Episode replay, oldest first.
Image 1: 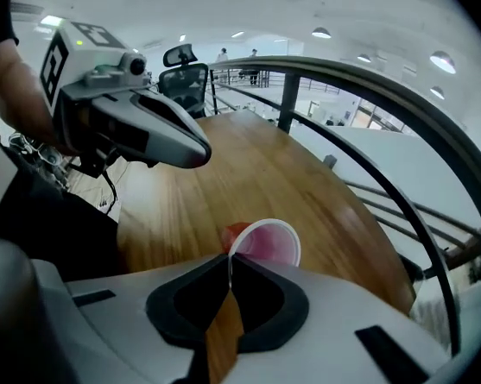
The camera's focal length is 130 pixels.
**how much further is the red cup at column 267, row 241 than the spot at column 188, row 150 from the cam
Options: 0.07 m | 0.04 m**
0.04 m

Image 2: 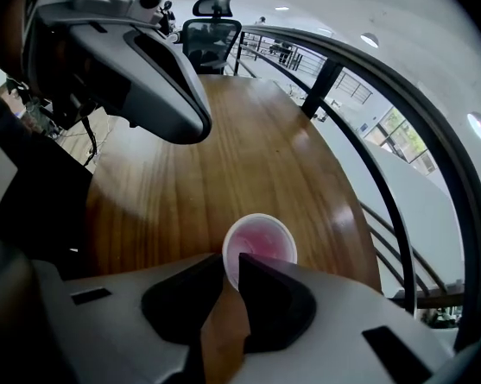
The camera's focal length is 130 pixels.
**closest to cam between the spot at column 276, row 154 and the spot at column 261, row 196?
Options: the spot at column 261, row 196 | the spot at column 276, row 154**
the spot at column 261, row 196

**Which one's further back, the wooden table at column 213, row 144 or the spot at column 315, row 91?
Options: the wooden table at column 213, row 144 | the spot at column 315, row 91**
the spot at column 315, row 91

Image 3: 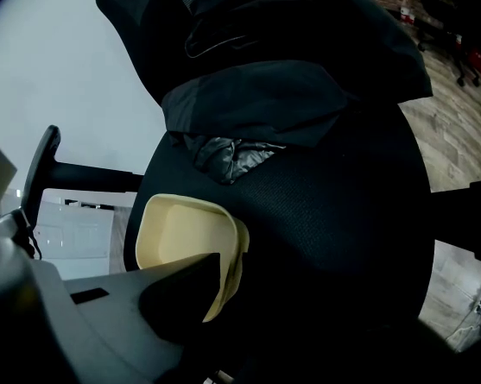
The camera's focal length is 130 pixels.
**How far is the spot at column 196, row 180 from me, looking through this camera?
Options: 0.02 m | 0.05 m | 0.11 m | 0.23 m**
0.23 m

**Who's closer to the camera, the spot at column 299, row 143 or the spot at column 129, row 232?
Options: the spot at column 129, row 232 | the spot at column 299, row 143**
the spot at column 299, row 143

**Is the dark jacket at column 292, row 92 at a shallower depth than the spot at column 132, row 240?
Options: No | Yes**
Yes

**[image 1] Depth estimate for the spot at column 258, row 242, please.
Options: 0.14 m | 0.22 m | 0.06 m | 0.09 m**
0.14 m

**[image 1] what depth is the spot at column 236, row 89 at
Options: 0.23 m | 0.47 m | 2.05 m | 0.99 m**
0.99 m

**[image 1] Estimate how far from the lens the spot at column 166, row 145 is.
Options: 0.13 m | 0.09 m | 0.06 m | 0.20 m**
0.09 m

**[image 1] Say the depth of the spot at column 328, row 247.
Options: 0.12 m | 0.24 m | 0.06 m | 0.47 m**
0.24 m

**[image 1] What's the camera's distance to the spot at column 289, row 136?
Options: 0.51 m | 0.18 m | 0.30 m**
0.51 m

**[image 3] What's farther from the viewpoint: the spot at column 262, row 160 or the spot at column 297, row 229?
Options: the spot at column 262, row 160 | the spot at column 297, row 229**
the spot at column 262, row 160

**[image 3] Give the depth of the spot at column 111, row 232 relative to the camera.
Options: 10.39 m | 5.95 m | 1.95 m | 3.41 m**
1.95 m

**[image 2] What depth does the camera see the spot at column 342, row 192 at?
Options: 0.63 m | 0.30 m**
0.30 m

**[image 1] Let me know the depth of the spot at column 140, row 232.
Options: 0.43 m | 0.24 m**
0.24 m

